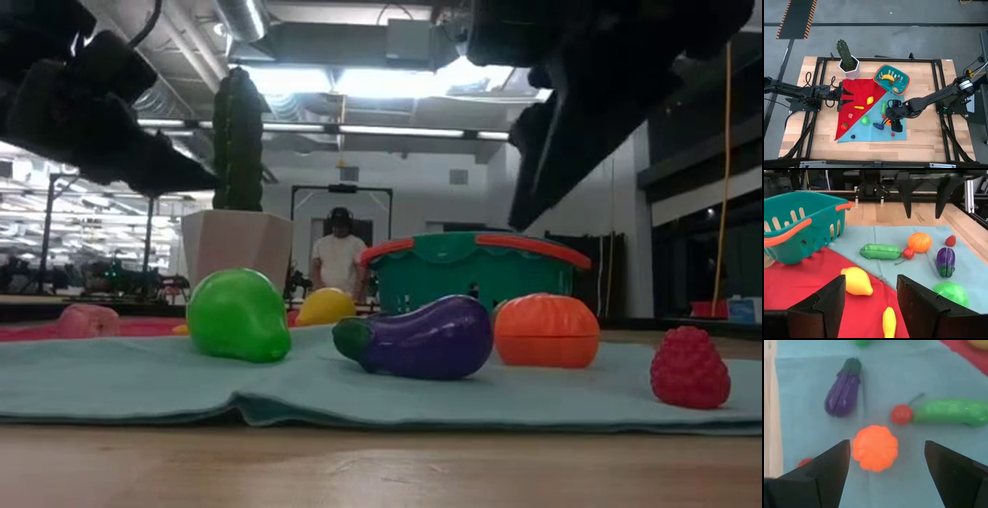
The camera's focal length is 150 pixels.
Prompt: Is the lemon located at (857, 281) less than 70 millimetres from where the fingers end?
a) Yes
b) No
Response: b)

